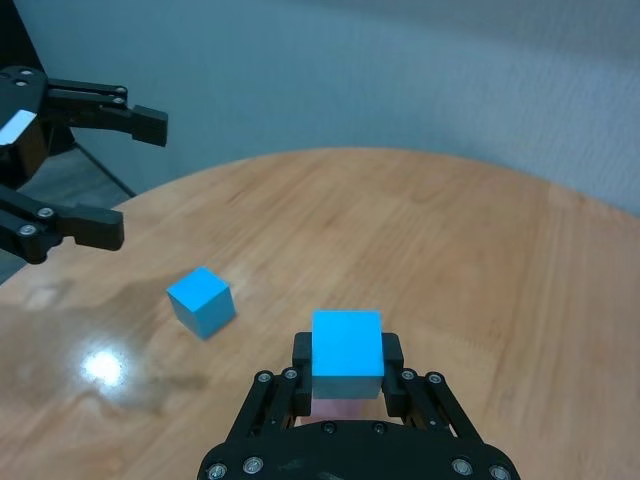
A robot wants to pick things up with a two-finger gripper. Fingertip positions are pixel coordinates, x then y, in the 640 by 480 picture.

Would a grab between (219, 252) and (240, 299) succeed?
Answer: No

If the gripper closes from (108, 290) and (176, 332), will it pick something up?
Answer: No

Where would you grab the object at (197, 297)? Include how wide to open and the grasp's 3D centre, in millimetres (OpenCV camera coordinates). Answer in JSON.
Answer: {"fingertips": [[160, 300], [250, 327]], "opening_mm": 73, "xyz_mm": [-81, 49, 274]}

